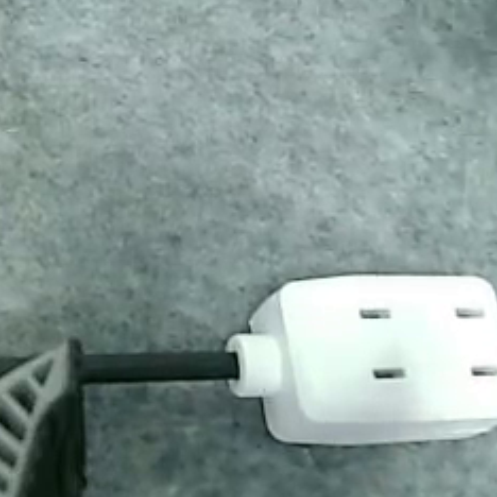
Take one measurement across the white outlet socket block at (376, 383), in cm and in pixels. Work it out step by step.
Actual size ≈ 3.1 cm
Edges: (370, 277), (380, 443)
Apparent size = √((380 - 370)² + (443 - 277)²) = 166 px
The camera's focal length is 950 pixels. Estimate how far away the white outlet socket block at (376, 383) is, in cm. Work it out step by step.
Distance from the camera = focal length · actual size / apparent size = 950 · 3.1 / 166 = 17.7 cm
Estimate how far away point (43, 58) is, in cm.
21.0
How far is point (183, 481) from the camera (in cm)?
17.6
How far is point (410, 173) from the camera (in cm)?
22.7
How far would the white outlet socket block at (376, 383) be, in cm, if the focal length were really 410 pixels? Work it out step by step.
Distance from the camera = focal length · actual size / apparent size = 410 · 3.1 / 166 = 7.7 cm
